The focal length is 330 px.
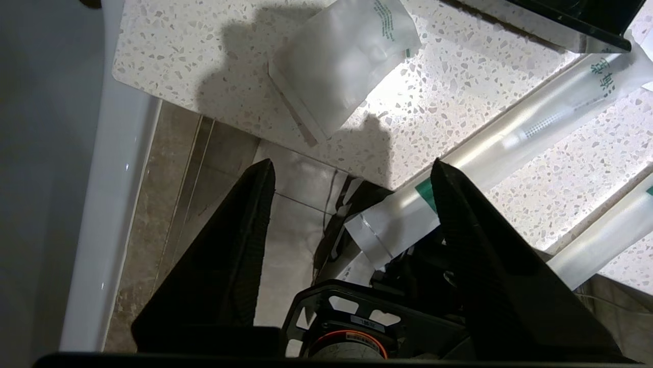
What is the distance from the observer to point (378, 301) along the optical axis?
1.169ft

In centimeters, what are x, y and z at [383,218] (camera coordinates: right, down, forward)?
(4.0, 2.4, 23.7)

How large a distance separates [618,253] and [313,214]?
1.018m

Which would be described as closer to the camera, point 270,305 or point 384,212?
point 384,212

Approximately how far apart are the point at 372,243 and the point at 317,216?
3.240 feet

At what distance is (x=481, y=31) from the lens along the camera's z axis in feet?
0.677

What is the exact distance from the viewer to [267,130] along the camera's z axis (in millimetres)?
228

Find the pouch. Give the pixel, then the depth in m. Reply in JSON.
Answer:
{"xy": [342, 67], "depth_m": 0.213}

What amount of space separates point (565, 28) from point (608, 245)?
0.166 metres

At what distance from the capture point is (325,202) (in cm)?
120.9

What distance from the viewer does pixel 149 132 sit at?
1.543 feet

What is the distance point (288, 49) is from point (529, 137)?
0.552 feet

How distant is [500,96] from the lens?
21.9 cm

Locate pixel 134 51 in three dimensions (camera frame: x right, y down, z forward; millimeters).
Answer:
(-127, -87, 216)

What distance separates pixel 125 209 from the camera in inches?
20.11

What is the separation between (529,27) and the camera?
0.630 feet

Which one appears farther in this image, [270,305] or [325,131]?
[270,305]

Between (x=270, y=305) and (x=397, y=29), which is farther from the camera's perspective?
(x=270, y=305)
